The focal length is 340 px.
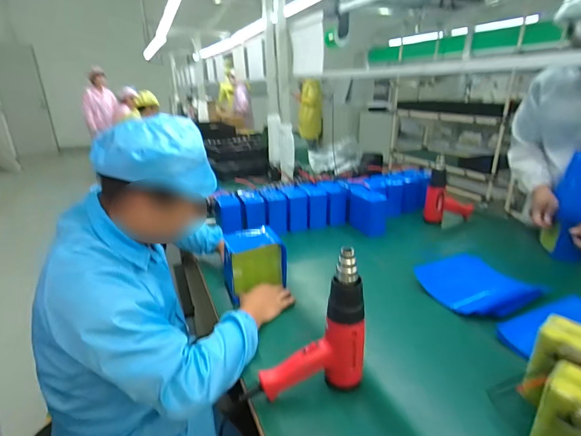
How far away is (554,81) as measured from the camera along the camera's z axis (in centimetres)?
105.5

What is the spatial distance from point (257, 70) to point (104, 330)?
194.3 centimetres

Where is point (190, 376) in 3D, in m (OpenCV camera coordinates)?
(-0.171, 0.272, 0.587)

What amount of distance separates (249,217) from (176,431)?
27.41 inches

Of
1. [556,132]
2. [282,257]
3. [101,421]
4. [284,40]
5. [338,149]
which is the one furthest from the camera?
[338,149]

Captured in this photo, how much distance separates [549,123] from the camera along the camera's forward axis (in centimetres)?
111.3

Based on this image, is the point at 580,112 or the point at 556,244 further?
the point at 556,244

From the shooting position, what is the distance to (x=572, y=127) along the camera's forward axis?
103.5 centimetres

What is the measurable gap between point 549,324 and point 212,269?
844mm

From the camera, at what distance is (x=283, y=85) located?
5.372 feet

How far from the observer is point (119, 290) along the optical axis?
1.897 feet

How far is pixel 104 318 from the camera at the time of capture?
56.2cm

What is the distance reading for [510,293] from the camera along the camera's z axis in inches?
30.55

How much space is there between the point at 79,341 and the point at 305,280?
945mm

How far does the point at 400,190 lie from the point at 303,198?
0.43 metres

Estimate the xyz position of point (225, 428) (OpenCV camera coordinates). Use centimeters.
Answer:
(-15.9, 51.5, 83.8)

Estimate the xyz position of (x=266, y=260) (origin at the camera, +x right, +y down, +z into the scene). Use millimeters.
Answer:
(-64, 114, 917)

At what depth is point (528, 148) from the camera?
1.20 m

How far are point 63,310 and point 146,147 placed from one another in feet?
0.99

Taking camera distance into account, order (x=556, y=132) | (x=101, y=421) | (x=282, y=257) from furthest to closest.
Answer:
1. (x=556, y=132)
2. (x=282, y=257)
3. (x=101, y=421)

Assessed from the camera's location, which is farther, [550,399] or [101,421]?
[101,421]

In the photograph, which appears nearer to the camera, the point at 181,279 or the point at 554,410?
the point at 554,410

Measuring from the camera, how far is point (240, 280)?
907 millimetres
